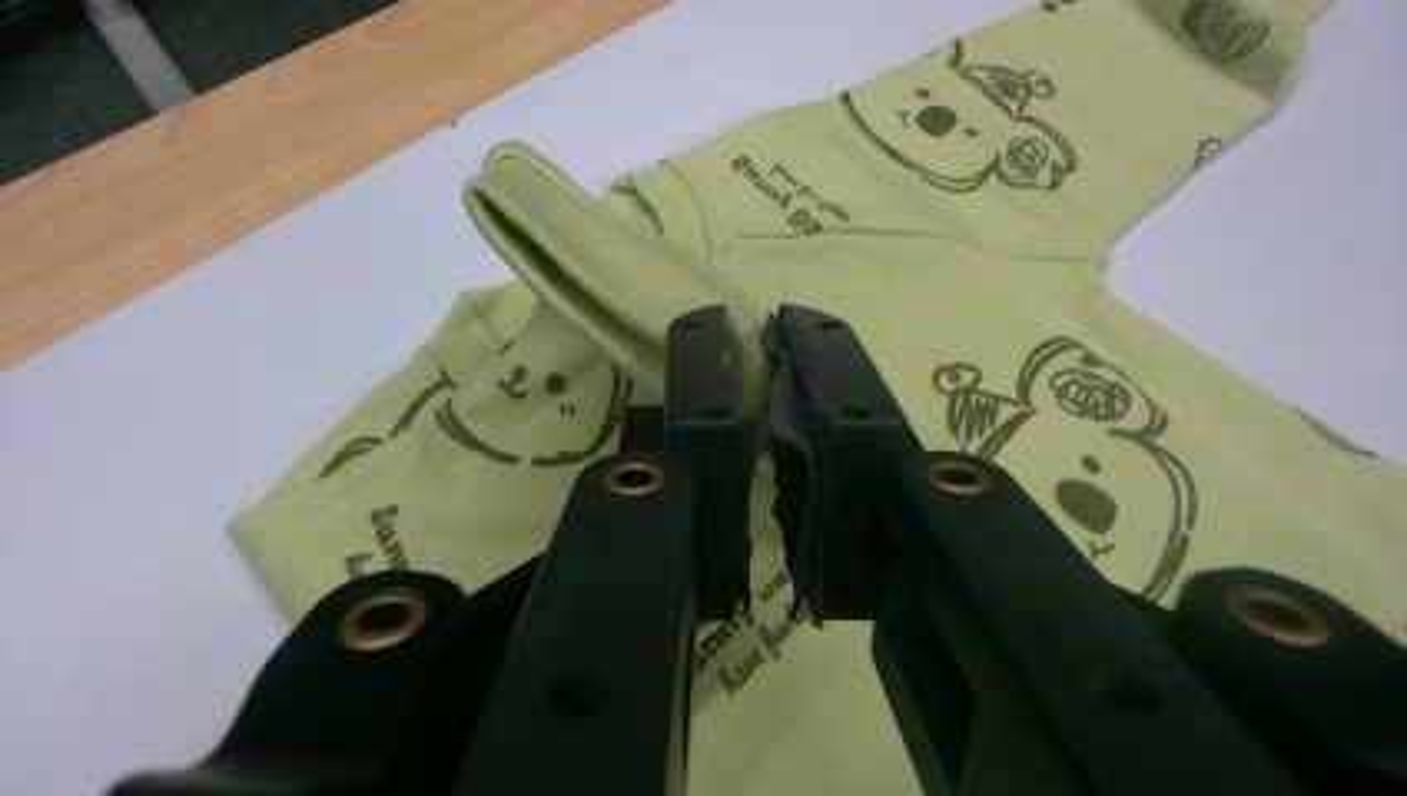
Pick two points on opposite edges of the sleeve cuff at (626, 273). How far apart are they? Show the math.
Actual size ≈ 2.3 cm
Endpoints: (587, 333), (651, 236)
Size in pixels = √((651 − 587)² + (333 − 236)²) = 116 px
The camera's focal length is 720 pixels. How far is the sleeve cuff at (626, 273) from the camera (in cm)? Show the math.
Depth = focal length × actual size / size in pixels = 720 × 2.3 / 116 = 14.3 cm
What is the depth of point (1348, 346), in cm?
21.7
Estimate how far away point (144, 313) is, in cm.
21.4
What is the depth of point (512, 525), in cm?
17.5
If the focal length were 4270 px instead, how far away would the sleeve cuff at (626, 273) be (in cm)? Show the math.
Depth = focal length × actual size / size in pixels = 4270 × 2.3 / 116 = 84.7 cm
